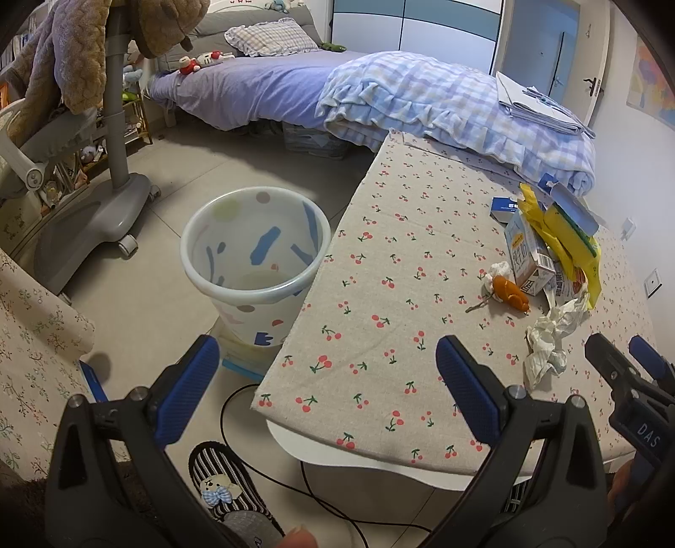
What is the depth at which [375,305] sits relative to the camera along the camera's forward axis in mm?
239

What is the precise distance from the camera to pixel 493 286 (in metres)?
0.24

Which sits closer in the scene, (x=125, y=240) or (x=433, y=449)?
(x=433, y=449)

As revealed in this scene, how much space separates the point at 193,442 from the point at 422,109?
32.67 inches

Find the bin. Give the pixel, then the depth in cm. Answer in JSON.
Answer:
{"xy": [255, 261], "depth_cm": 45.6}

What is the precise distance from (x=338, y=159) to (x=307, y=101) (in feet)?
1.22

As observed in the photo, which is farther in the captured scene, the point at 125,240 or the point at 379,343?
the point at 125,240

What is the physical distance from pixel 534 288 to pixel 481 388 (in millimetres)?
274

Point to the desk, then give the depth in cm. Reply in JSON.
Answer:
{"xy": [380, 236], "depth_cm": 29.8}

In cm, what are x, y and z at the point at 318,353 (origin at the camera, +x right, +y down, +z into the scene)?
(-0.7, 7.3, 20.6)

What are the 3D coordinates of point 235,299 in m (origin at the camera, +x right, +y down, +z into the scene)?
(-0.091, 0.033, 0.245)

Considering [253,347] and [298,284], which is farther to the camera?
[253,347]

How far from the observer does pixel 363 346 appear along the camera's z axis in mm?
211

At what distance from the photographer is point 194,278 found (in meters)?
0.25

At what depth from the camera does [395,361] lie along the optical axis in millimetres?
204

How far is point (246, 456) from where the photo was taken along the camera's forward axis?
36.8cm

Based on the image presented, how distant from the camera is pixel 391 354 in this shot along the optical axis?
0.21 metres

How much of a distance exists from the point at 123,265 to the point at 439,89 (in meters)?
0.98

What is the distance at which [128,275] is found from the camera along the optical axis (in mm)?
596
